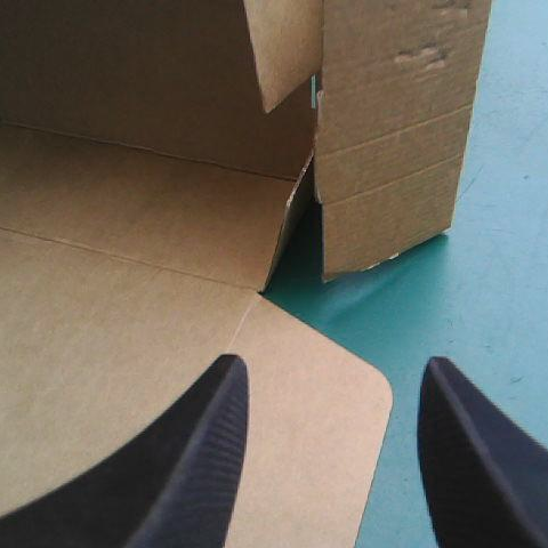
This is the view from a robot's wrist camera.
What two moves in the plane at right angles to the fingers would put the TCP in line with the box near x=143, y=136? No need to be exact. Left by 13 centimetres, up by 0 centimetres
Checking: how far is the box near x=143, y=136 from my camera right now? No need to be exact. 41 centimetres
